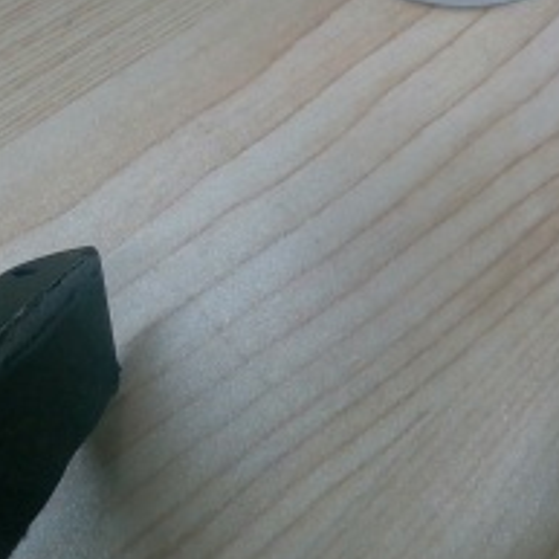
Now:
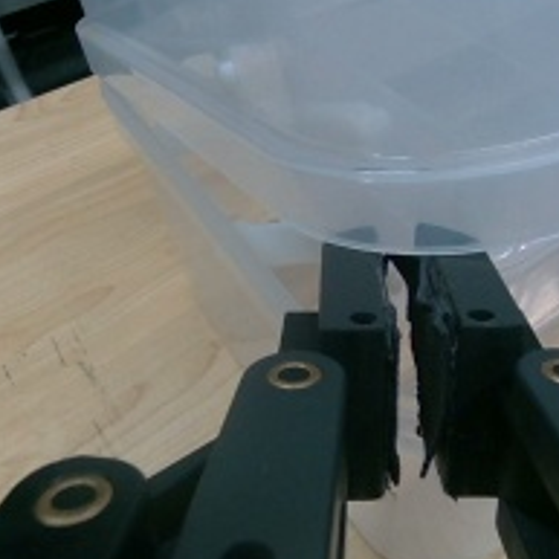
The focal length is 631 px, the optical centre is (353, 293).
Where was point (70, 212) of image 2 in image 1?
out of view
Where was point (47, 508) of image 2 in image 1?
on the gripper
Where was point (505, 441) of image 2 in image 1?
on the gripper
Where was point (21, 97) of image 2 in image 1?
out of view
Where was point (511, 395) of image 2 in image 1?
on the gripper
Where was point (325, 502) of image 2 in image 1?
on the gripper
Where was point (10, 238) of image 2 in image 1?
out of view
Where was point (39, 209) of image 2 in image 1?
out of view
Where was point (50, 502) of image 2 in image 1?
on the gripper
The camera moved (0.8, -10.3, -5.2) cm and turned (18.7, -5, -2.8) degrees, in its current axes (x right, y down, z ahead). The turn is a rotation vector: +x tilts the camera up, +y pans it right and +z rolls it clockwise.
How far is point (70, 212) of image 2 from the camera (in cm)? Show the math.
Match in image 1: out of view, so can't triangulate
Depth by eye ≈ 31.5 cm
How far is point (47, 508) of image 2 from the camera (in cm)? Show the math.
Match in image 1: it moves with the camera, so can't triangulate
Depth by eye ≈ 5.9 cm
